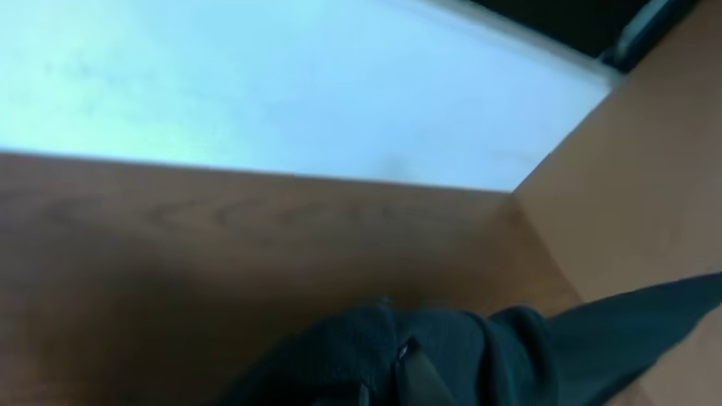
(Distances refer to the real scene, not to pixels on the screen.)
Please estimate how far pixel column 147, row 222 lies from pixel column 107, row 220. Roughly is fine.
5 centimetres
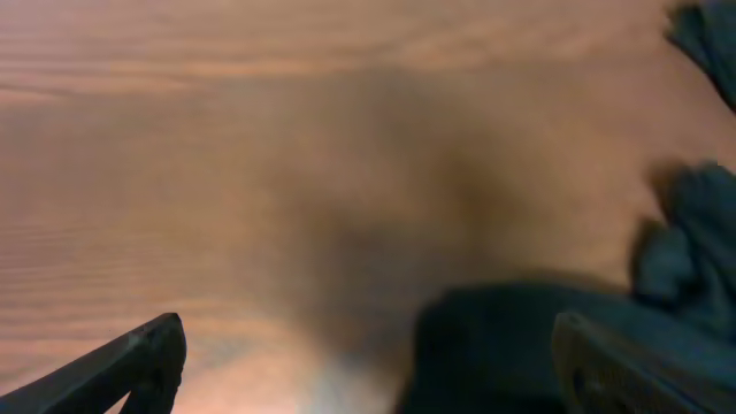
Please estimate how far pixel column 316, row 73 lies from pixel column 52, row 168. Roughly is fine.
18 centimetres
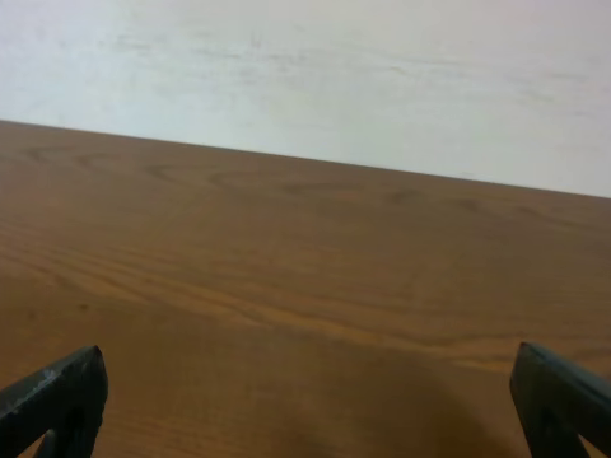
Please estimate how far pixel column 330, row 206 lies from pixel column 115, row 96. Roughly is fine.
39 centimetres
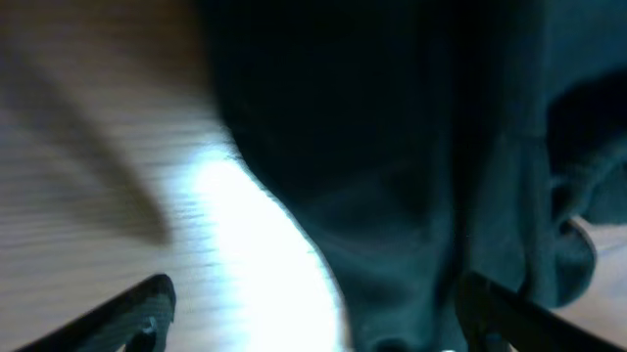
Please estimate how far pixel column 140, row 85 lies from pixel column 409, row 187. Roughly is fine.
9 centimetres
